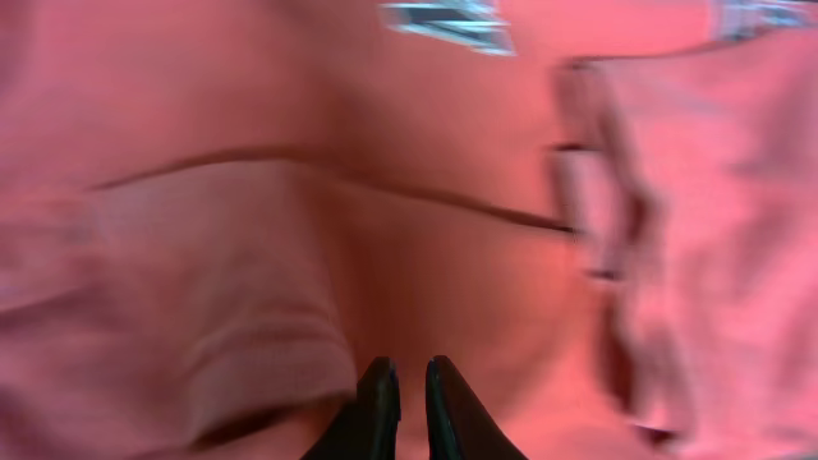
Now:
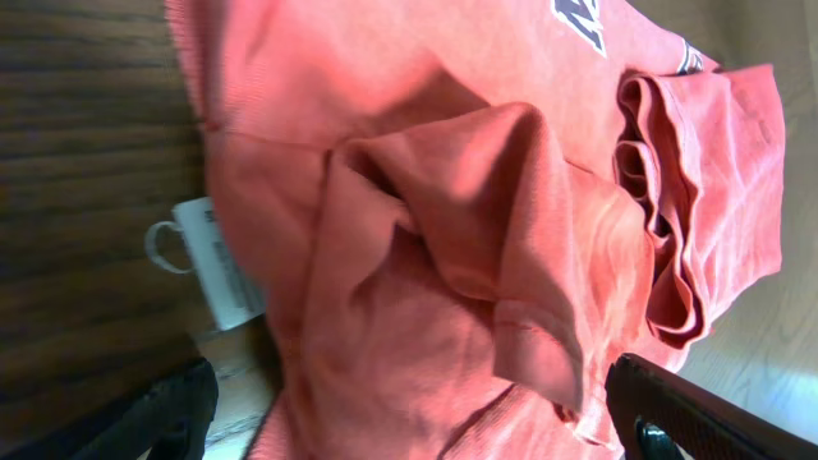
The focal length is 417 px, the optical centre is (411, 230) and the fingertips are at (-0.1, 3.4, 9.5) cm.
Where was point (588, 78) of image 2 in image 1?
[471, 87]
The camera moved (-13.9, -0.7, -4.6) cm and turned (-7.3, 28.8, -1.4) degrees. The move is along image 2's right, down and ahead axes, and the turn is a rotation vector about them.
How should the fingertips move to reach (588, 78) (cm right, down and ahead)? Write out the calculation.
In image 1: (471, 87)
Lens distortion: small
With the camera's turn undone = (471, 87) rotated by (7.3, -28.8, 1.4) degrees = (256, 12)
Parallax in x = 256 − 588 = -332 px
Pixels from centre = 256 − 411 = -155 px
Depth = (focal length × move right − pixels from centre × move ahead) / parallax = (417 × (-13.9) − (-155) × (-4.6)) / (-332) = (-5796.3 − 713) / (-332) = -6509.3 / (-332) = 19.6 cm
Right of the camera = (x − centre x) × depth / focal length = (588 − 411) × 19.6 / 417 = 8.3 cm
Down from the camera = (y − centre y) × depth / focal length = (78 − 230) × 19.6 / 417 = -7.1 cm
From the fingertips = (right, down, depth) − fingertips = (8.3, -7.1, 19.6) − (-0.1, 3.4, 9.5) = (8.4, -10.5, 10.1) cm
Between the fingers? no
